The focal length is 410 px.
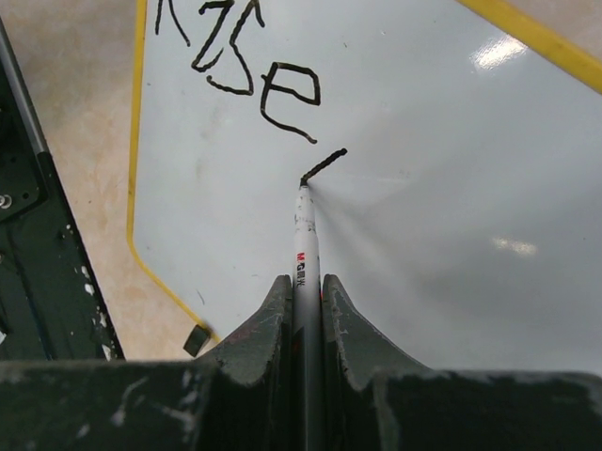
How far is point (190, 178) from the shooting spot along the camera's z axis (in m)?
0.238

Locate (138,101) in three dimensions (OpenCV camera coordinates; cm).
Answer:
(-9.1, -7.0, 23.4)

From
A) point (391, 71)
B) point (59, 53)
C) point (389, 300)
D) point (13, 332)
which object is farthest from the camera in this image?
point (59, 53)

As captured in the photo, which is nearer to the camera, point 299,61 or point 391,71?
point 391,71

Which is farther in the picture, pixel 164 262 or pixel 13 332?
pixel 13 332

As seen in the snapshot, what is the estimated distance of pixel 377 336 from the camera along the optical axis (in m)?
0.089

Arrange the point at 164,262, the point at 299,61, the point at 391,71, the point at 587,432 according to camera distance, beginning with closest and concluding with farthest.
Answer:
the point at 587,432
the point at 391,71
the point at 299,61
the point at 164,262

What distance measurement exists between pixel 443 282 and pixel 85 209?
350 millimetres

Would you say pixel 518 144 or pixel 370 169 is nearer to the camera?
pixel 518 144

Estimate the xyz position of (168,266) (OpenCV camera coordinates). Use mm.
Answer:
(-96, 30, 302)

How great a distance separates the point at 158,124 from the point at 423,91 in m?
0.157

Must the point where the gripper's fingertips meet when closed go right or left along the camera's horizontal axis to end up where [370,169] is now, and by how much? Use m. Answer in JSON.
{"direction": "right", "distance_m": 0.023}

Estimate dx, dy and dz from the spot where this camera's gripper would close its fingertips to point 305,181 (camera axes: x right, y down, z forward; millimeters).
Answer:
(-2, -41, 36)

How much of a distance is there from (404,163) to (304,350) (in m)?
0.083

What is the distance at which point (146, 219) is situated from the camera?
291mm

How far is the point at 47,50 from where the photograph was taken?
42.4 centimetres

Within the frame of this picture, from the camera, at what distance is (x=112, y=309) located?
37.4 cm

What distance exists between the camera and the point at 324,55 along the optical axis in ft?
0.498

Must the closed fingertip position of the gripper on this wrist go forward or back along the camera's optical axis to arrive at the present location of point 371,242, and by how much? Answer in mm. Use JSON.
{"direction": "forward", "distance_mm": 28}

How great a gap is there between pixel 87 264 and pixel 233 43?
0.292 m

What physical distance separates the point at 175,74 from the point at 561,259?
18.9 centimetres

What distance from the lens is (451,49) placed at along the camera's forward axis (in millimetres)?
123

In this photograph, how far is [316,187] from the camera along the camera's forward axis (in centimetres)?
18.2

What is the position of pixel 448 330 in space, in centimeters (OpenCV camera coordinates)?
(6.4, 4.6, 17.3)

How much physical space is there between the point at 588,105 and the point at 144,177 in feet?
0.789

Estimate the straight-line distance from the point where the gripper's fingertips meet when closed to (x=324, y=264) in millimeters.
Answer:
51

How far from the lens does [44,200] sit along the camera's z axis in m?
0.401
